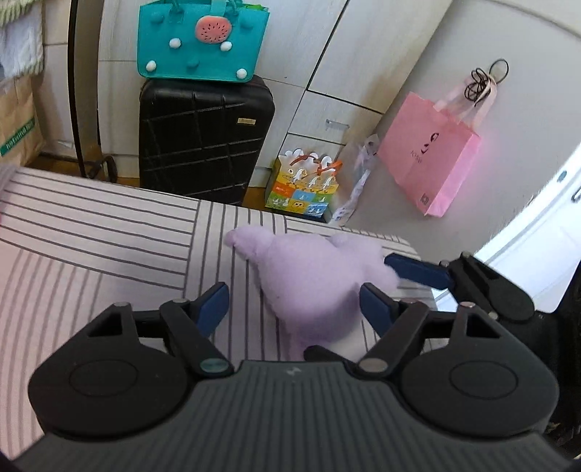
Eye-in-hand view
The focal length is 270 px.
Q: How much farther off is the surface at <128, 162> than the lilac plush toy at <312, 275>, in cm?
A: 72.7
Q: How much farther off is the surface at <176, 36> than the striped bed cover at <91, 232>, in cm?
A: 30.7
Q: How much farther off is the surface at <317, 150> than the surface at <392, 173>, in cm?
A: 27.5
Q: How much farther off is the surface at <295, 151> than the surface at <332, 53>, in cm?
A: 30.2
